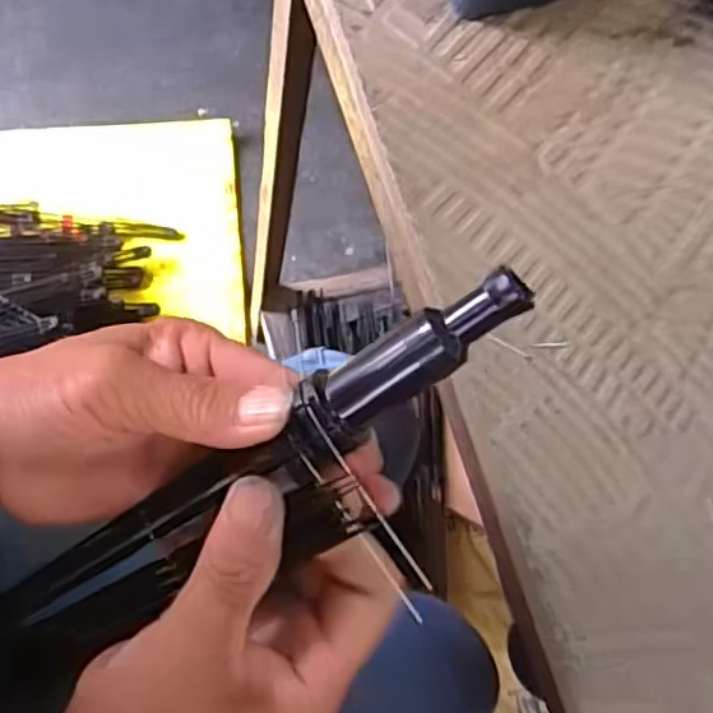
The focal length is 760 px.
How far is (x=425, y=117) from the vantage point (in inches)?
13.34

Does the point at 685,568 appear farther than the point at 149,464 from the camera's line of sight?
Yes

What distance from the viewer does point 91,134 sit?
1.168m

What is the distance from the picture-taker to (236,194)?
3.905 feet

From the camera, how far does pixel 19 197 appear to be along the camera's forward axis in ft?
3.642

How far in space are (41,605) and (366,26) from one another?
288 millimetres

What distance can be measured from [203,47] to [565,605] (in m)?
1.188

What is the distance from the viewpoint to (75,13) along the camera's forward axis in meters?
1.219

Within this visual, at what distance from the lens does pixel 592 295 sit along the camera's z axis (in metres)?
0.326

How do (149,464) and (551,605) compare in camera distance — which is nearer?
(149,464)

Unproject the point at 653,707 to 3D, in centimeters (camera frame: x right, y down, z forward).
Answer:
(9.5, 11.7, 28.2)

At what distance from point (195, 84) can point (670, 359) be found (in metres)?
1.073

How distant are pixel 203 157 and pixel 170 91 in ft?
0.435

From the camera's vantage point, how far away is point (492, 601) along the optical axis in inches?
42.38

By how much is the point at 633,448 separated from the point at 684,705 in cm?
8.7

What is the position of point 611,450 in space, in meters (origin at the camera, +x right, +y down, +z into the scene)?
(0.090, 0.034, 0.306)

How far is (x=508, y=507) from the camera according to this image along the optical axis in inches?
11.56

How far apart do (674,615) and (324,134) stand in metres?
1.055

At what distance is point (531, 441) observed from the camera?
0.987 feet

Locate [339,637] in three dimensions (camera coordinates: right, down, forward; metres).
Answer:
(-0.008, 0.083, 0.232)
